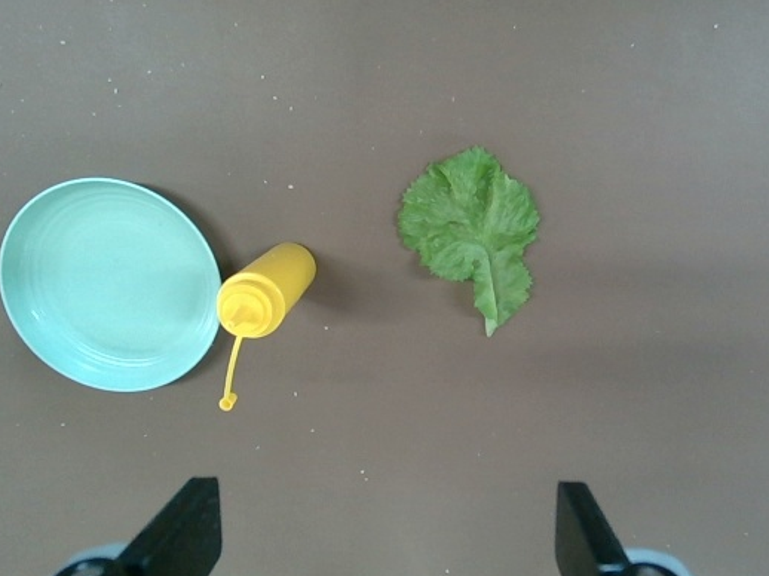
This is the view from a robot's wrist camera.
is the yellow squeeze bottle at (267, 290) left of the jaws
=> Yes.
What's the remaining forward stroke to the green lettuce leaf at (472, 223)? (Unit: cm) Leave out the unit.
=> 36.5
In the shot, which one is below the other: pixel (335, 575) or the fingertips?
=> Pixel (335, 575).
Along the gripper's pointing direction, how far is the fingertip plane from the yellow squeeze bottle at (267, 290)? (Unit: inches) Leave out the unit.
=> 9.3
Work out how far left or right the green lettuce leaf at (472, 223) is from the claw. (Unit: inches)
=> 2.0 right
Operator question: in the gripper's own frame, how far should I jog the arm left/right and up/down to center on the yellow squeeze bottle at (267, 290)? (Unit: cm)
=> 9.9 left, 3.0 up
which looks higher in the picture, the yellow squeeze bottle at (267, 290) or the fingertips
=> The yellow squeeze bottle at (267, 290).
